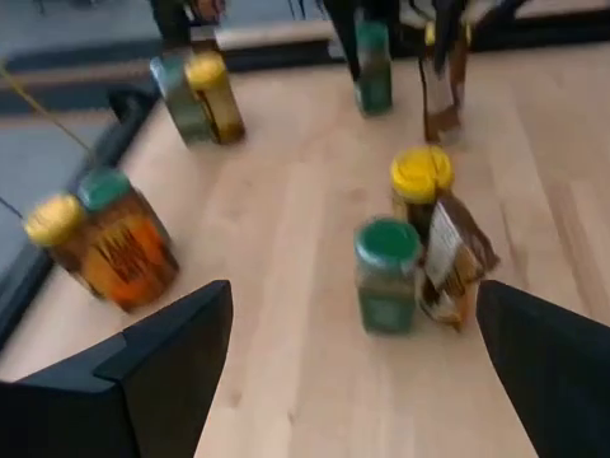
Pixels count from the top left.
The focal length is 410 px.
If the photo were mistakenly rotated 180 degrees and then flipped left-to-right, which side of centre would the yellow lid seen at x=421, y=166 be on, right or left?
1) right 2) left
1
Judging by the camera image, is 'the gripper is not to the left of the yellow lid' true or false?
1) true 2) false
2
If the items were numbered upward starting from the bottom of the picture, which of the yellow lid or the separate green-lidded jar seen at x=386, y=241 gets the smaller number?
1) the separate green-lidded jar 2) the yellow lid
1
